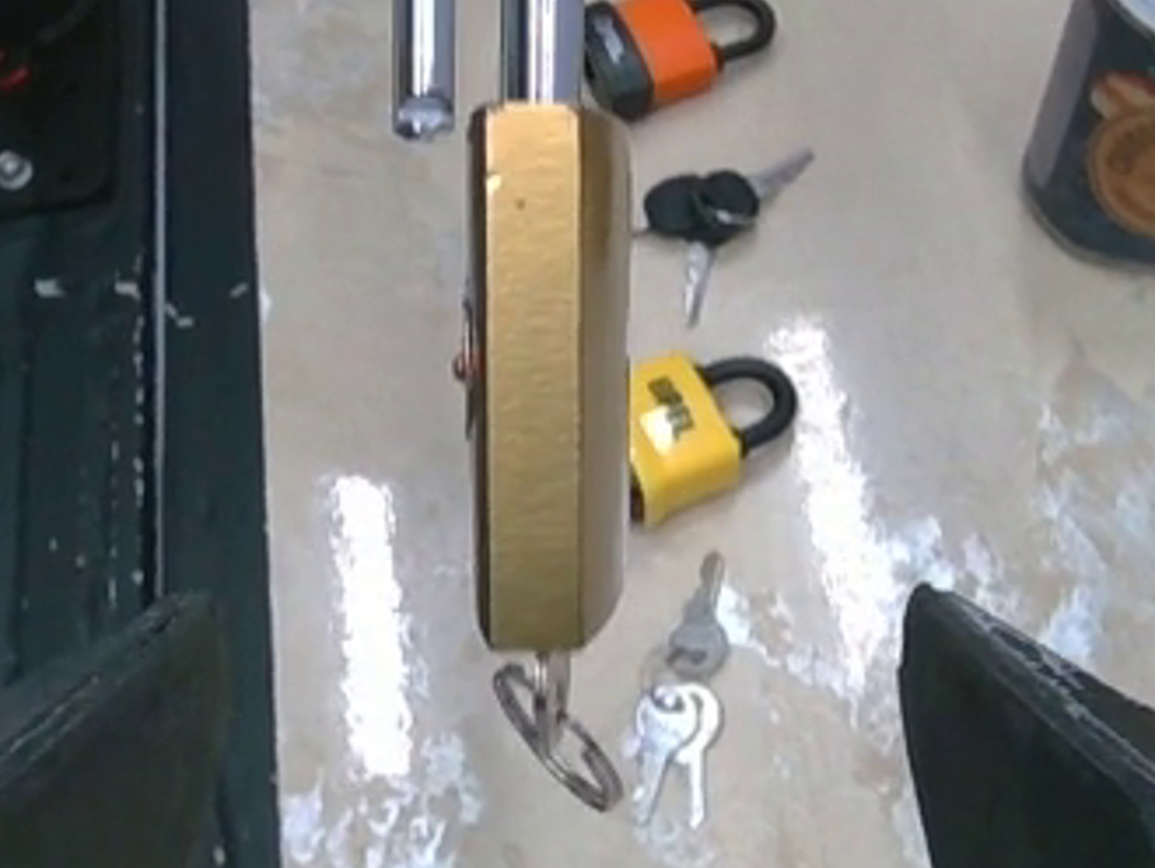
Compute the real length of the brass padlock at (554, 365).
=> around 5.0 centimetres
